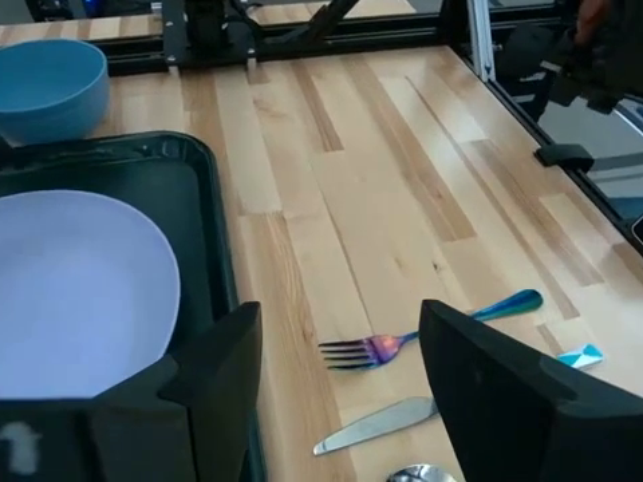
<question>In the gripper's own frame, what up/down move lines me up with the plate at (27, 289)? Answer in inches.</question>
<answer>down 3.9in</answer>
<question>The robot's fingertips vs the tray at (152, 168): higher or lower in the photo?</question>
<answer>lower</answer>
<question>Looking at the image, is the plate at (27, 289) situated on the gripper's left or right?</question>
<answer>left</answer>
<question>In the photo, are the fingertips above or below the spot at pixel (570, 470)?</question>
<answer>above</answer>
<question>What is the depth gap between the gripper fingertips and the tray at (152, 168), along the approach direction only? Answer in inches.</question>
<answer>14.5in</answer>
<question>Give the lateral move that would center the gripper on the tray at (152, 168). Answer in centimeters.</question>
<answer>left 17.6cm</answer>
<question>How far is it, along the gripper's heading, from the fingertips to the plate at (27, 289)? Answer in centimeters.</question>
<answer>22.3cm</answer>
